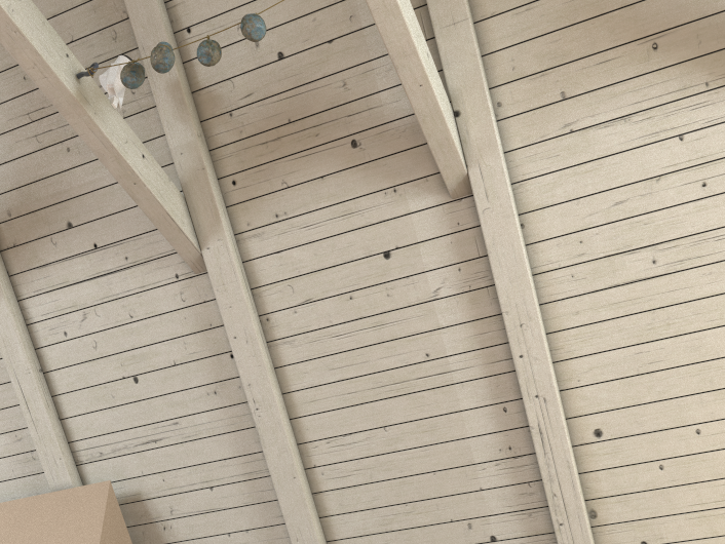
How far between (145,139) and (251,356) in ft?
1.73

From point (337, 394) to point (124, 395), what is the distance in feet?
1.77

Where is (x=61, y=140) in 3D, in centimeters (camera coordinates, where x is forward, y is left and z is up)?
(210, 68, 29)

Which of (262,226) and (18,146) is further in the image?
(18,146)

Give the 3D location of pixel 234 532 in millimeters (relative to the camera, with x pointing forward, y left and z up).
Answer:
(2120, 311, -627)

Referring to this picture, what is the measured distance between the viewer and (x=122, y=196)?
2082mm

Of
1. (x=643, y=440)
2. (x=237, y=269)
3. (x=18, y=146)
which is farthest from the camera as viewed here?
(x=18, y=146)

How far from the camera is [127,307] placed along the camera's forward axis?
211cm

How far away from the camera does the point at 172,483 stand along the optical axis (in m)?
2.14

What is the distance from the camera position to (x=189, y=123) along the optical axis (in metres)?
1.97

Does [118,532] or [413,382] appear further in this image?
[118,532]

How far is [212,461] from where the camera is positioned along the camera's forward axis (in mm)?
2109

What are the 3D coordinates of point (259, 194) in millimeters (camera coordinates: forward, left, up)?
(1995, 222, 163)

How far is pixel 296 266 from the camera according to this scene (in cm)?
199

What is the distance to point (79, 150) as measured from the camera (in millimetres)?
2095

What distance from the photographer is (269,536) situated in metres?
2.09

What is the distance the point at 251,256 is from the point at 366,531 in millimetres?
677

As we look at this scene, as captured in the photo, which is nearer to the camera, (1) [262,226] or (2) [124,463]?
(1) [262,226]

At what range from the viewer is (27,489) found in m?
2.26

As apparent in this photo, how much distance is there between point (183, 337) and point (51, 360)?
37 cm

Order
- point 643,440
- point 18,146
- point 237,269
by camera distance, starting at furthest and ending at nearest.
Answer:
point 18,146 → point 237,269 → point 643,440

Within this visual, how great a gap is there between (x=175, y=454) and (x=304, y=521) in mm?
366

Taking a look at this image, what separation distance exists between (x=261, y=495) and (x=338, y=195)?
72 cm
